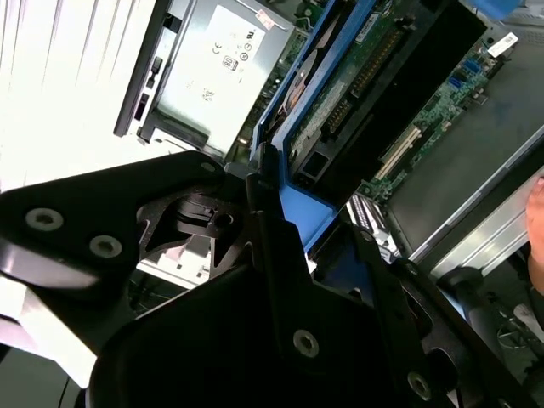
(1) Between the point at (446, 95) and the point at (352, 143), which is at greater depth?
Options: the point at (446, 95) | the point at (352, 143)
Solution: the point at (446, 95)
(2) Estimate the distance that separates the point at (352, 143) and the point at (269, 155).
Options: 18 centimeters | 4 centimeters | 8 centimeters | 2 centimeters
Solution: 4 centimeters
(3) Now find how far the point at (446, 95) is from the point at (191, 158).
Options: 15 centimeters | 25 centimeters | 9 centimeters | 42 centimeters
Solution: 42 centimeters
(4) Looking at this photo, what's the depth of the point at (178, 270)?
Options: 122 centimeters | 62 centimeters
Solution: 62 centimeters
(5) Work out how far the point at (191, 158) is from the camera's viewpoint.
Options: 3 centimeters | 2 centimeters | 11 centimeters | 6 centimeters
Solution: 11 centimeters
